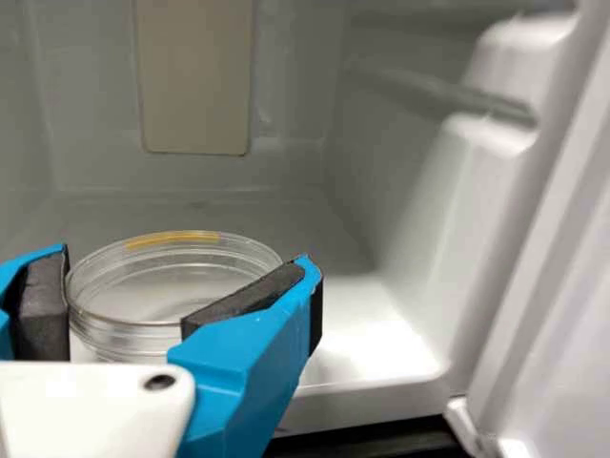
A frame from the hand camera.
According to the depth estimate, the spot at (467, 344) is 24.7 cm from the camera.
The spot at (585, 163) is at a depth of 16.4 cm.
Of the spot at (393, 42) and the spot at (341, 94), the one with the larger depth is the spot at (341, 94).
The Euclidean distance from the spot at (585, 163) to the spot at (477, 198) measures 5.9 cm.
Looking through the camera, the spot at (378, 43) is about 34.1 cm away.
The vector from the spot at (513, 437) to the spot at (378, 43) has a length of 28.3 cm.
